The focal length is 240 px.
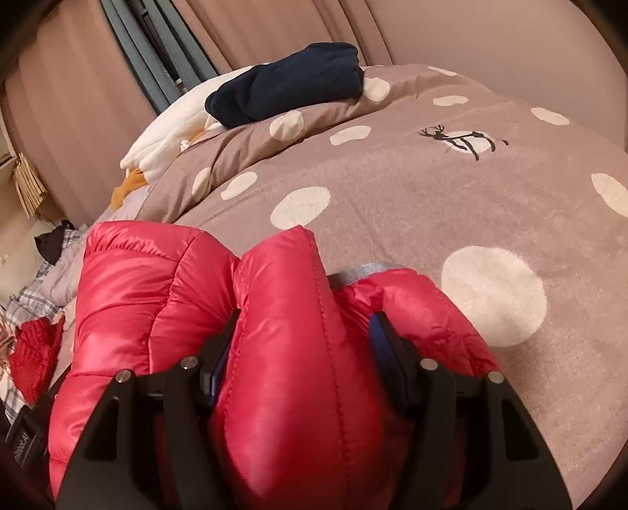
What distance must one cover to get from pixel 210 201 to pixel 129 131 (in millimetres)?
1098

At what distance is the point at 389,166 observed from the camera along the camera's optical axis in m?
0.22

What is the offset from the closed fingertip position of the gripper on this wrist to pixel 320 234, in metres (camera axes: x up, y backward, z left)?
(0.055, -0.067, -0.004)

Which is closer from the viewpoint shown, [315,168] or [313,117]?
[315,168]

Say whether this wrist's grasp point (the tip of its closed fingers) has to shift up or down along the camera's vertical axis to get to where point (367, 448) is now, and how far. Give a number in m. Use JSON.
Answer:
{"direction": "down", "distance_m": 0.020}

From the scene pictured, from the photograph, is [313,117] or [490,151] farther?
[313,117]

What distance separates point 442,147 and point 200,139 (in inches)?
17.48

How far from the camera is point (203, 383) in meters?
0.07

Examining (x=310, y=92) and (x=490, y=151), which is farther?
(x=310, y=92)

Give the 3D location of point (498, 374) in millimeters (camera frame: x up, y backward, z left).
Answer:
(-42, -61, -67)

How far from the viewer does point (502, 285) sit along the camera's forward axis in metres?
0.10

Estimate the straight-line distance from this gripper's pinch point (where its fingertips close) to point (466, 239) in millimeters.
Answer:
107

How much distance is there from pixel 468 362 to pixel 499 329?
0.096ft

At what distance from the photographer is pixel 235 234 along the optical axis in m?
0.26

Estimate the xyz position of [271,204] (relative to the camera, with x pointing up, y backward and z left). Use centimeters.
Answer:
(6.0, -27.0, 5.0)

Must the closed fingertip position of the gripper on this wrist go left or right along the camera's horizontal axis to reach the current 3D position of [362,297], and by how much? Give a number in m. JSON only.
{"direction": "right", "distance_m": 0.023}

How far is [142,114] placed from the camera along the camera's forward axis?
2.728 ft

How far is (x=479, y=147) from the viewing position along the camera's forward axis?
17.9 centimetres

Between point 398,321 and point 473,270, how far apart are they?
5.8 centimetres

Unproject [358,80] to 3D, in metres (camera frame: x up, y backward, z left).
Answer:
(0.315, -0.339, -0.078)

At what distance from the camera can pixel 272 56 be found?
0.83 metres

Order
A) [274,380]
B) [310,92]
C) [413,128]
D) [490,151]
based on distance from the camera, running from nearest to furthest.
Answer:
[274,380]
[490,151]
[413,128]
[310,92]

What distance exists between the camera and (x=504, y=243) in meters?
0.12

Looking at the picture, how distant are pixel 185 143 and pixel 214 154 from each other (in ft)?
0.31

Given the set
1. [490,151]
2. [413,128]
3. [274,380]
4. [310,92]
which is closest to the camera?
[274,380]

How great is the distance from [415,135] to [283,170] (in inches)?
7.31

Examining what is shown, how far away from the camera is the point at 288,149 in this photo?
390 millimetres
